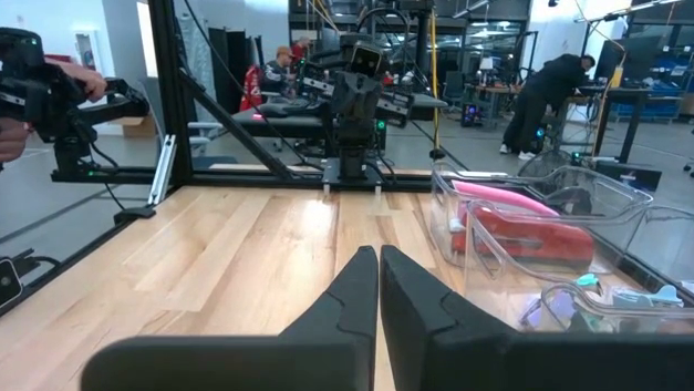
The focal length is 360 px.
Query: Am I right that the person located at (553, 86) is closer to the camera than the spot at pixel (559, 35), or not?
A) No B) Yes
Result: B) Yes
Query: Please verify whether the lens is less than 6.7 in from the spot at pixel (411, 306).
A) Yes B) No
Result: A) Yes
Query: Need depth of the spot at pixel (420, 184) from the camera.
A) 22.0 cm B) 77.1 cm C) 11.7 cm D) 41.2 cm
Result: B) 77.1 cm
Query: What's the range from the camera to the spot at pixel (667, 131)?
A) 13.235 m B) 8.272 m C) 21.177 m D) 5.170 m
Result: D) 5.170 m
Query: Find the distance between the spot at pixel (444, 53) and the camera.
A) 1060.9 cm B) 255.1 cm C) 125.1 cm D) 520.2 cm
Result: D) 520.2 cm
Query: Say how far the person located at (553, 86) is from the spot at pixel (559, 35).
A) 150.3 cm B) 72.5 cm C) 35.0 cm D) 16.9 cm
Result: A) 150.3 cm
